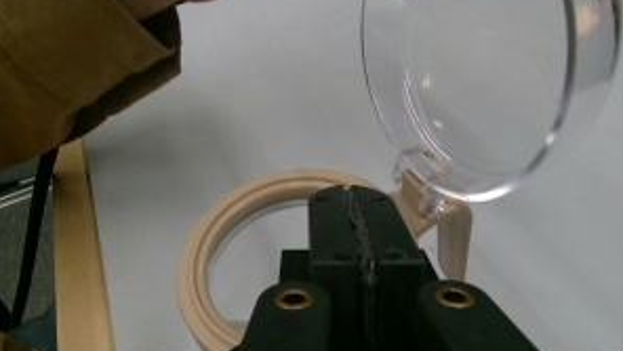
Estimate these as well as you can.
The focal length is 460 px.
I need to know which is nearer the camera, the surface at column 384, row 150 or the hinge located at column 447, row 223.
hinge located at column 447, row 223
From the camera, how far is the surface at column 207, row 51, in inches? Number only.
16
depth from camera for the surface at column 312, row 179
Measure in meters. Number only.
0.17
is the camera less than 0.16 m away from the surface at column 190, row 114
no
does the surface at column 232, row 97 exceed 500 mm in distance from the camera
no
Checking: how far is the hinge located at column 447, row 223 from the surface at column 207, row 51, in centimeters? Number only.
32
